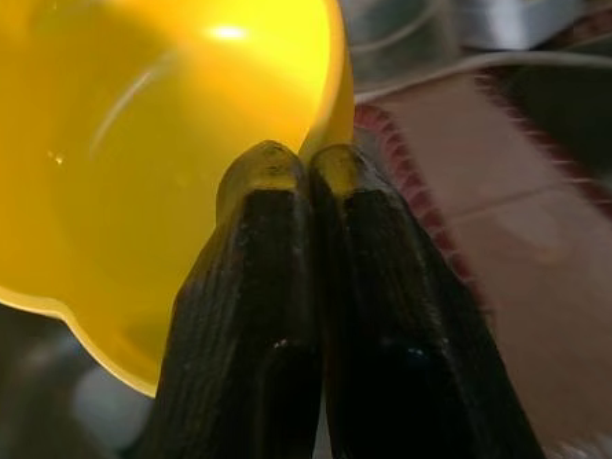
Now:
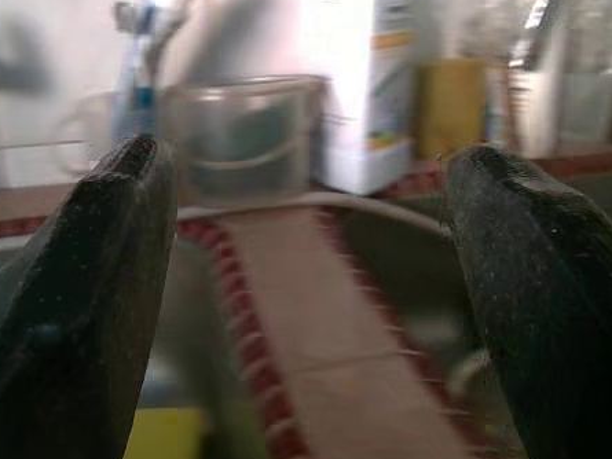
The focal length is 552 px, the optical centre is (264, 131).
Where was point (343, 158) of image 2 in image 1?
[494, 15]
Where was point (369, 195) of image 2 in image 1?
[535, 48]
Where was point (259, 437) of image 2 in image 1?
hidden
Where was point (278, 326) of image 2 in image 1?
[437, 178]
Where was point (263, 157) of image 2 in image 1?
[406, 31]
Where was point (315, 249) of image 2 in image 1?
[474, 108]
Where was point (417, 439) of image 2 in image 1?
[581, 251]
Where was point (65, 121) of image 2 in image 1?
hidden
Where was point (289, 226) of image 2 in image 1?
[447, 93]
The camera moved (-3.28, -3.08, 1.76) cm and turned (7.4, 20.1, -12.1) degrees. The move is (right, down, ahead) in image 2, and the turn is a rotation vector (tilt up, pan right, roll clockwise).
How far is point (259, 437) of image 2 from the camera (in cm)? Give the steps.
Match in image 1: hidden, so can't triangulate
Estimated depth ≈ 24.8 cm
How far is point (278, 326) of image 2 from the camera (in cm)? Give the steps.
Match in image 1: (437, 178)
Lens distortion: small
Corrected for the turn = (437, 178) rotated by (-7.4, -20.1, 12.1) degrees = (220, 262)
Disparity in y = 262 - 326 = -64 px
Pixels from centre = 262 - 131 = 131 px
Depth = (focal length × move down - pixels from centre × move ahead) / disparity = (552 × (-3.08) - 131 × 1.76) / (-64) = (-1700.16 - 230.56) / (-64) = -1930.72 / (-64) = 30.2 cm
